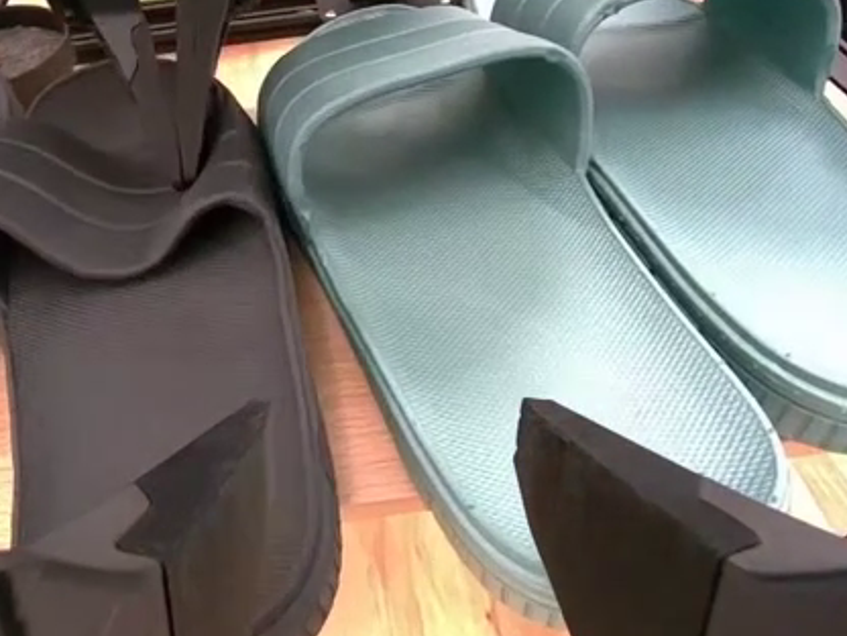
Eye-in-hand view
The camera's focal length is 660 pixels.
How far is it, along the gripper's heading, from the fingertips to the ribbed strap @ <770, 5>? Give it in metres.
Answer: 0.165
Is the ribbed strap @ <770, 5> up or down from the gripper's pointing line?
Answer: up
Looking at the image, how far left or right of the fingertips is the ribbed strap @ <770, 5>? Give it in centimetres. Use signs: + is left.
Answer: -14.6
